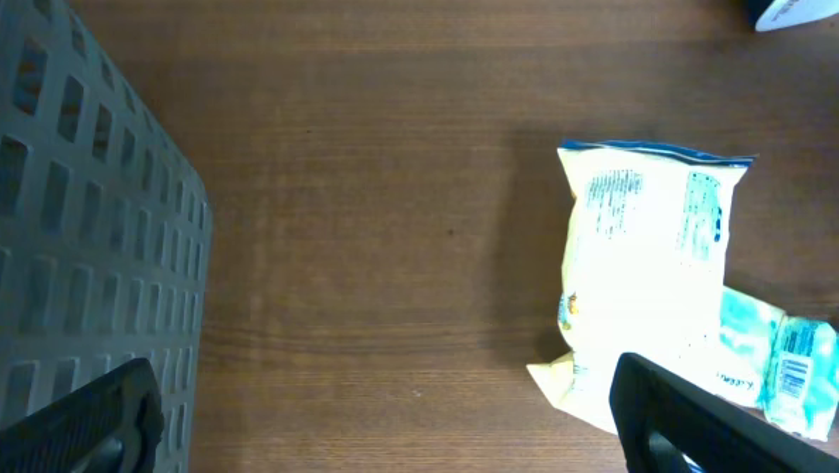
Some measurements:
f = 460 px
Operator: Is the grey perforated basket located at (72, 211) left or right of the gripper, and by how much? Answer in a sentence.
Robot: The left-right offset of the grey perforated basket located at (72, 211) with respect to the end effector is 0.13 metres left.
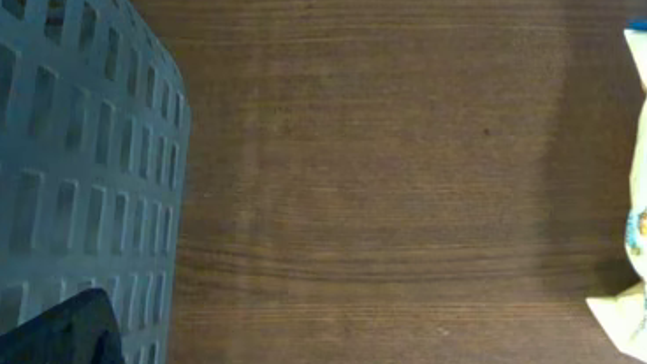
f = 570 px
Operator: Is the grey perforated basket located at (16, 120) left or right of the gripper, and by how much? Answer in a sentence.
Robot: The left-right offset of the grey perforated basket located at (16, 120) with respect to the end effector is 0.12 metres left.
